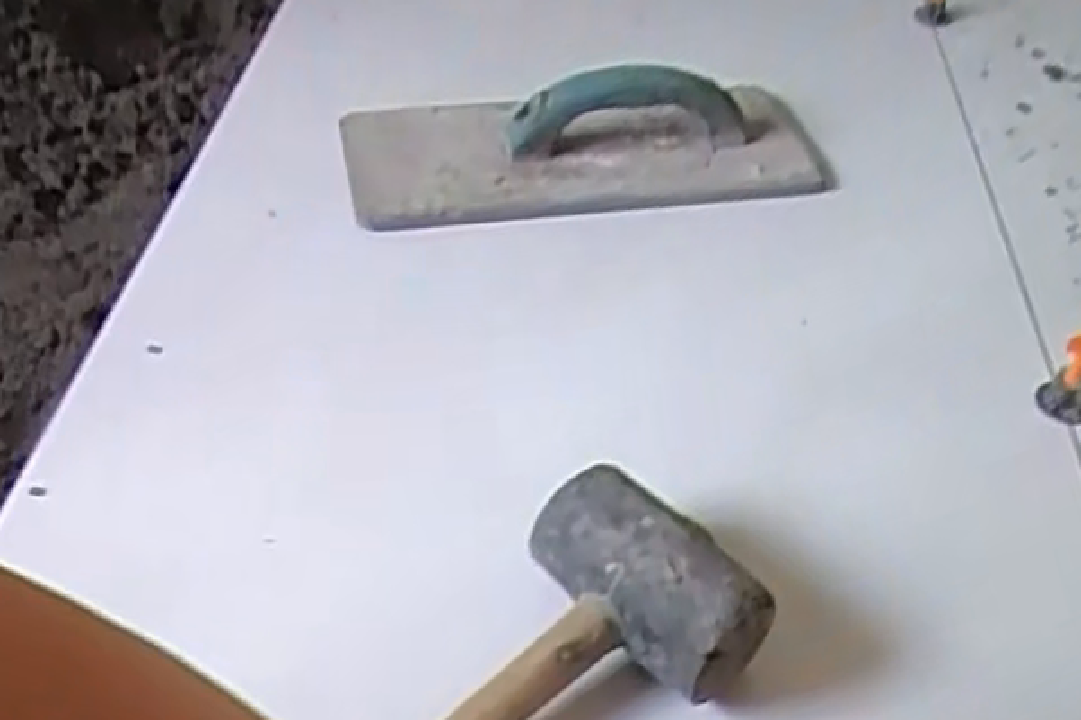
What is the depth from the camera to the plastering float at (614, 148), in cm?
84.7
